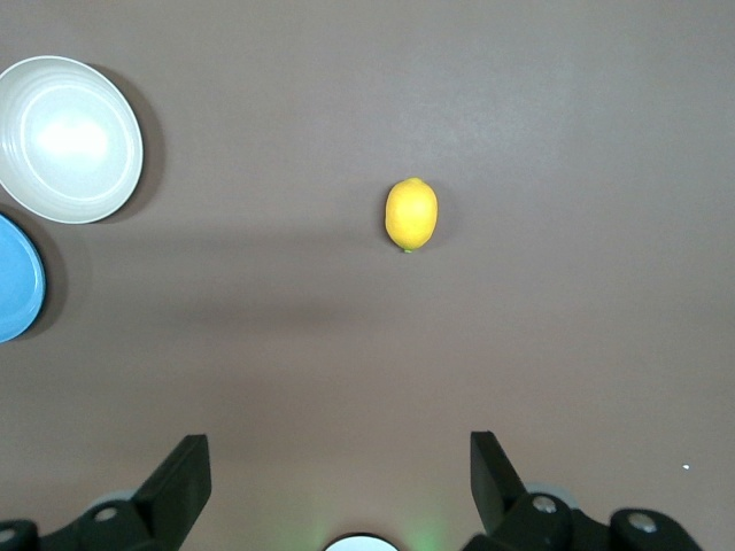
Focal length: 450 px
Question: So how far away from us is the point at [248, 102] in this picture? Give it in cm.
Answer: Approximately 54.9 centimeters

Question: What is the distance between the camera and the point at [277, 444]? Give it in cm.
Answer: Approximately 65.9 centimeters

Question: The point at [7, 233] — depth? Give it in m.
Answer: Approximately 0.581 meters

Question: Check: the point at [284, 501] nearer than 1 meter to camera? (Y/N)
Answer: Y

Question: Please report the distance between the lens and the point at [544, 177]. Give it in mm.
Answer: Approximately 560 millimeters

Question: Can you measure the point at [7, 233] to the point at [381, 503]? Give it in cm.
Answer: Approximately 64.7 centimeters

